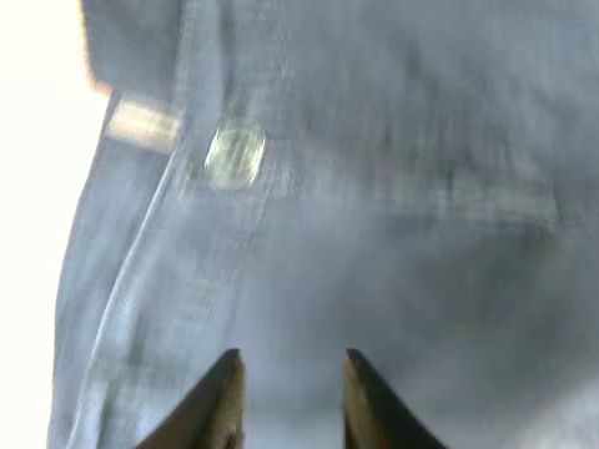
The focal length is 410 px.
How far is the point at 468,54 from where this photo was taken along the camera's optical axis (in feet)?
0.55

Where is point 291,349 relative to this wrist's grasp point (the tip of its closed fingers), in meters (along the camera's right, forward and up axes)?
(-0.002, 0.099, -0.026)

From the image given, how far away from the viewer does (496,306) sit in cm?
21.0

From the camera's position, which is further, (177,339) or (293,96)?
(177,339)

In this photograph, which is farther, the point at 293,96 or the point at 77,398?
the point at 77,398

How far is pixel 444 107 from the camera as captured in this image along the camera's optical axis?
0.565 ft

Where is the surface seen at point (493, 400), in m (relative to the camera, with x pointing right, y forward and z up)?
(0.111, 0.231, -0.101)

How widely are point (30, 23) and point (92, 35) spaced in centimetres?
2.0

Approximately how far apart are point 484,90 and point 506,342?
0.439ft

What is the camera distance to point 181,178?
0.16m

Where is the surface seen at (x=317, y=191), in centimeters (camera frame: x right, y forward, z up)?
(0.8, 17.2, 1.4)

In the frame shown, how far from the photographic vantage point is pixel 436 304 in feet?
0.66

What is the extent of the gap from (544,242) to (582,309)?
0.177 ft

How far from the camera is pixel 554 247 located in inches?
8.12

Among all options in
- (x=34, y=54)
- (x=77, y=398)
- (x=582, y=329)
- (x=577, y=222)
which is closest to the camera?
(x=34, y=54)

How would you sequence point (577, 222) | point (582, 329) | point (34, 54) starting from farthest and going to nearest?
point (582, 329), point (577, 222), point (34, 54)

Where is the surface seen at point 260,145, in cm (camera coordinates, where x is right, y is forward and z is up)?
(-1.6, 16.2, 3.2)

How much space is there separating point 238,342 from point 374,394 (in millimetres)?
126

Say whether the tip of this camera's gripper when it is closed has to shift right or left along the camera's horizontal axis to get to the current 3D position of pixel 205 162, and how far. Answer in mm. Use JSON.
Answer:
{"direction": "left", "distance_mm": 36}

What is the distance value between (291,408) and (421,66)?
171 millimetres

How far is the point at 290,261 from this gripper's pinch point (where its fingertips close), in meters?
0.09

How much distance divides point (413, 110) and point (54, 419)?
0.21 metres

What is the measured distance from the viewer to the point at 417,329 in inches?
8.06

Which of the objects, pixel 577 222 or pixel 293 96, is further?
pixel 577 222

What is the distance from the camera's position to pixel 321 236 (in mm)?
179

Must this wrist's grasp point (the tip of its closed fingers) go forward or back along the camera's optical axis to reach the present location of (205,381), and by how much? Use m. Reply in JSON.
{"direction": "back", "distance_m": 0.019}

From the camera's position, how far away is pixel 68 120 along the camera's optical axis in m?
0.15
